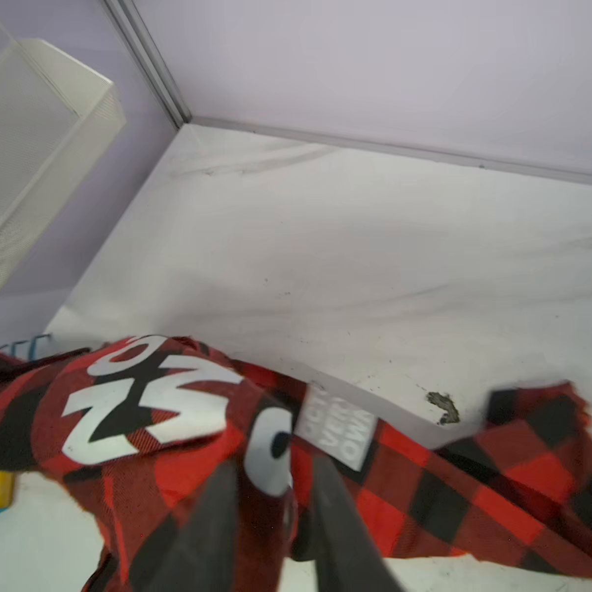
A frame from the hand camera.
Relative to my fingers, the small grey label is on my right.
